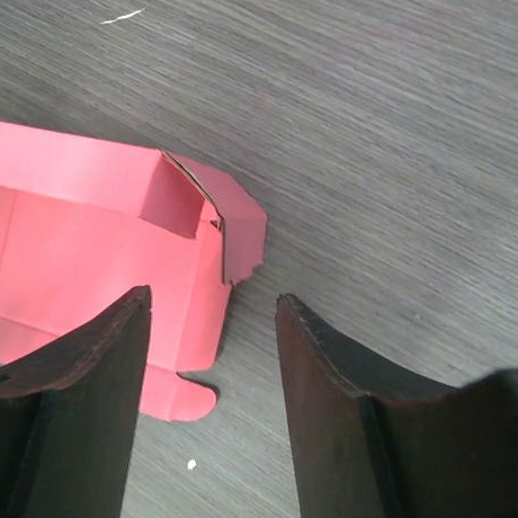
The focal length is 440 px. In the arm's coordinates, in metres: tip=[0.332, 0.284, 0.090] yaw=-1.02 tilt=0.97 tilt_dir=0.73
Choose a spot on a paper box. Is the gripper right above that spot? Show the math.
Paper box: at (85, 219)
Where the gripper would land: (250, 294)
Gap right in the picture: about -0.091 m
Gap up in the picture: about 0.039 m
Picture right, in the arm's axes = (cos(yaw), sin(yaw)) = (cos(-1.02), sin(-1.02)) = (0.523, -0.852)
Picture up, in the arm's axes = (-sin(yaw), cos(yaw)) = (0.852, 0.523)
Move = gap right * picture right + gap up * picture up = -0.091 * (0.523, -0.852) + 0.039 * (0.852, 0.523) = (-0.014, 0.098) m
Goal = tip + move = (0.332, 0.284) + (-0.014, 0.098) = (0.318, 0.382) m
Distance to move = sqrt((-0.014)^2 + 0.098^2) = 0.099 m
Lined up (within 0.02 m)? 0.099 >= 0.02, so no
